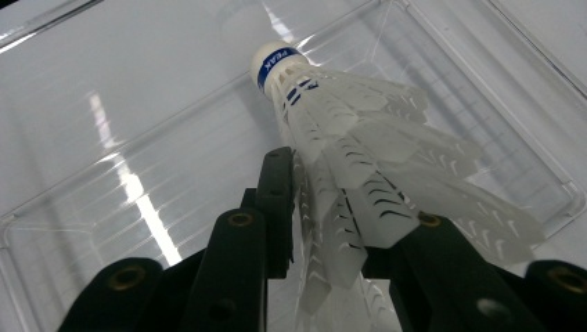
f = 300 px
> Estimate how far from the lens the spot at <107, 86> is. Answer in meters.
Roughly 0.170 m from the viewpoint.
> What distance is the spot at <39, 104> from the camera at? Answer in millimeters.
I'd say 169 mm.
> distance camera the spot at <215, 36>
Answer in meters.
I'd estimate 0.175 m.
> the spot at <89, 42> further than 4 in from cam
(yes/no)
yes
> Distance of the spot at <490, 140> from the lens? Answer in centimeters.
Estimated at 15.6 cm.
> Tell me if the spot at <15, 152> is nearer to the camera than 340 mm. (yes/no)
yes
